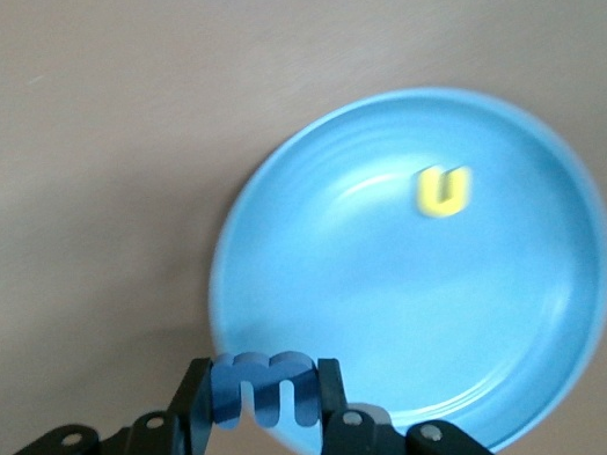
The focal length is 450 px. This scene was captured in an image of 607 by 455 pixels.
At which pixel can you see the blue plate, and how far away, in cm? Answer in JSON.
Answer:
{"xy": [524, 321], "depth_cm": 24.3}

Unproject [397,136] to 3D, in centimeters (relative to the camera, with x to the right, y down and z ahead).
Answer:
(4.6, -4.5, 21.8)

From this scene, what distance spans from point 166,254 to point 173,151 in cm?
5.2

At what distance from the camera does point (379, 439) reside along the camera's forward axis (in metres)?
0.12

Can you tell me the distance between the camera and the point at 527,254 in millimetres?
237

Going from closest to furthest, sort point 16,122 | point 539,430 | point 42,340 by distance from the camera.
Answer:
point 16,122
point 42,340
point 539,430

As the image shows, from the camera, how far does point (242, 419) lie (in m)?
0.25

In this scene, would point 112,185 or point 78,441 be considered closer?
point 78,441

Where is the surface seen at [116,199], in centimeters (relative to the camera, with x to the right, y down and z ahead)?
(-9.3, -1.4, 22.0)

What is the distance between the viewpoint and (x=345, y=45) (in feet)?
0.71

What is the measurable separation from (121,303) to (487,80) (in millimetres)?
220

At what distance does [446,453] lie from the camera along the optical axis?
102 millimetres

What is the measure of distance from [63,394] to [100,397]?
0.02m

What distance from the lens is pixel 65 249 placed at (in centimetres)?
22.3

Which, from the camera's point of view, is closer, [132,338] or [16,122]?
[16,122]

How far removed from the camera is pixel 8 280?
22.3 centimetres

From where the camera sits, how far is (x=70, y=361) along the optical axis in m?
0.23

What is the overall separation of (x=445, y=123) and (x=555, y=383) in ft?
0.49
